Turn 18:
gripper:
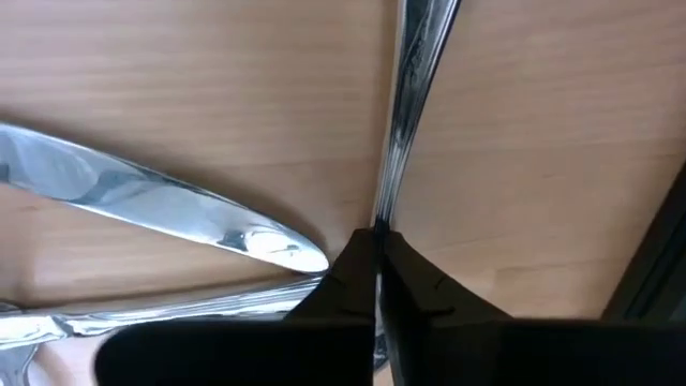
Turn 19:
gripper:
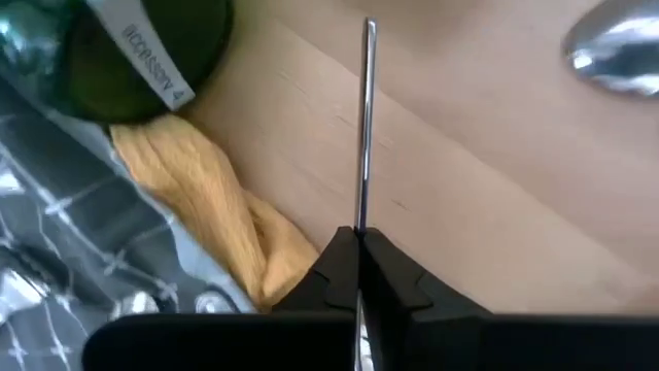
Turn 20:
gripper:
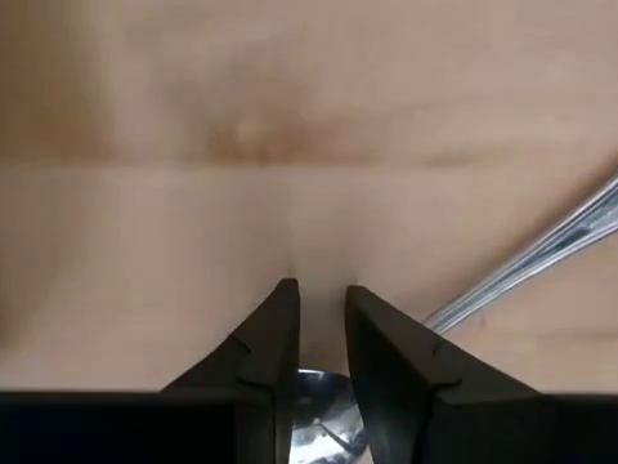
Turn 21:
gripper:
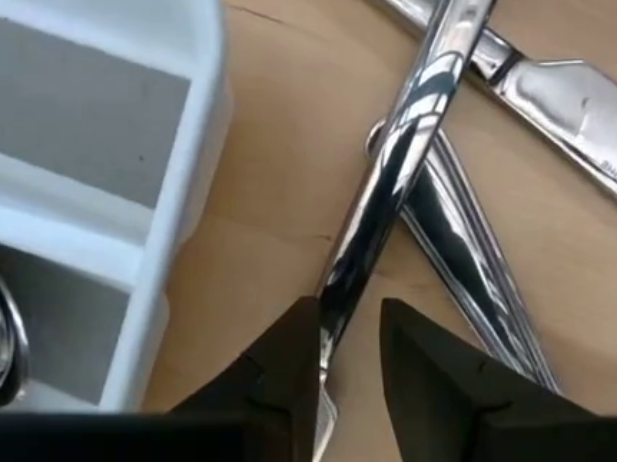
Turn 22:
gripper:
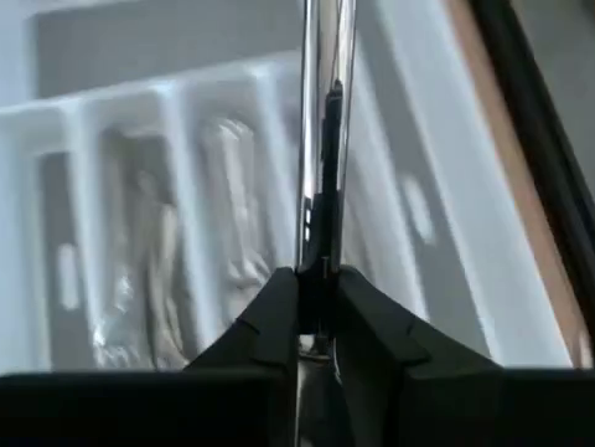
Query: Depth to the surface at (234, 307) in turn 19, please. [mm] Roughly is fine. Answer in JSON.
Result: {"value_mm": 158}
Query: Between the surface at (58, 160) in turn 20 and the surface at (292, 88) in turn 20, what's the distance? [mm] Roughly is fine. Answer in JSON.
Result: {"value_mm": 59}
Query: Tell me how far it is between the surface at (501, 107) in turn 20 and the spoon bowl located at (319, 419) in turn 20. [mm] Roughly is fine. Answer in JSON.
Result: {"value_mm": 96}
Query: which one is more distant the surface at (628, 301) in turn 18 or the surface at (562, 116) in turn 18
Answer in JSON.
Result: {"value": "surface at (628, 301) in turn 18"}
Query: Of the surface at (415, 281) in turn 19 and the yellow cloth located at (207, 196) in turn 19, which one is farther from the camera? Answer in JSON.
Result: {"value": "yellow cloth located at (207, 196) in turn 19"}
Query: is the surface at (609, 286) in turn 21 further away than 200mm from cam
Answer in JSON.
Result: {"value": false}
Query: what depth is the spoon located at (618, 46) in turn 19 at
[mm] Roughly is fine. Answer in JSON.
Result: {"value_mm": 116}
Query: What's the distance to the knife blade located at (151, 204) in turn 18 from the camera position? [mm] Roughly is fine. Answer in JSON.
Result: {"value_mm": 96}
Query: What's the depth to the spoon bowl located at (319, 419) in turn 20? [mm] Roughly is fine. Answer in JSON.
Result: {"value_mm": 118}
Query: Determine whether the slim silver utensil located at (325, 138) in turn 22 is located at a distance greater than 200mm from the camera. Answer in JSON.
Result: {"value": false}
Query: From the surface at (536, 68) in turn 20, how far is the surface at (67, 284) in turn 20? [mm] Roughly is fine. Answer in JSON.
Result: {"value_mm": 129}
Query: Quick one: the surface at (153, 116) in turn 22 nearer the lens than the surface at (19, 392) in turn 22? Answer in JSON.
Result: {"value": false}
